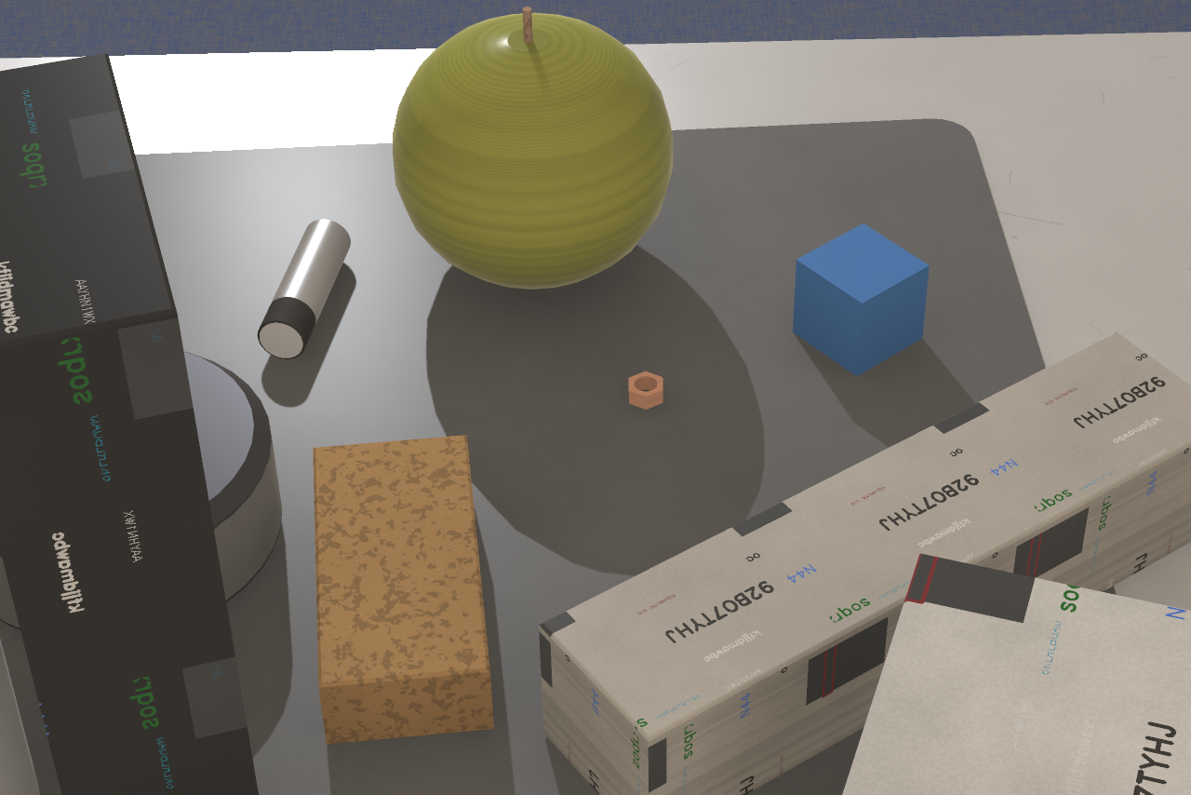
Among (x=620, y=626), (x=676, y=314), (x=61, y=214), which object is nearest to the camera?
(x=61, y=214)

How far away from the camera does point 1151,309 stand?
2.280 feet

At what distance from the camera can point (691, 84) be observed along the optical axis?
79.0 cm

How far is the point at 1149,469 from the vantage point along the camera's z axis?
584mm

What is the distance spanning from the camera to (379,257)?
0.719 m

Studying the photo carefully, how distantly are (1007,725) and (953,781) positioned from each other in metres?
0.020

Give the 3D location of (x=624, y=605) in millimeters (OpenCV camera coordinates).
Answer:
(7, 48, 550)

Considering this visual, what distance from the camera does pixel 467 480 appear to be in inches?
23.99

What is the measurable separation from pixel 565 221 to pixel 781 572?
0.482 feet

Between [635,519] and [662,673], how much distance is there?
10.0 centimetres

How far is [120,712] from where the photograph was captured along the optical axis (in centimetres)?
47.6

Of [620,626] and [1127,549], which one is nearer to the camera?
[620,626]

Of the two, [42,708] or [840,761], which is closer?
[42,708]

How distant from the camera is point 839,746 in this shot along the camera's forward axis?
56.8 cm

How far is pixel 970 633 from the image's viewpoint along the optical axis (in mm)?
509

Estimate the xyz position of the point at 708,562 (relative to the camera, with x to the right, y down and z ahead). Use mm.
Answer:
(27, 39, 560)

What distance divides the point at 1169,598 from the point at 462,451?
0.610 feet
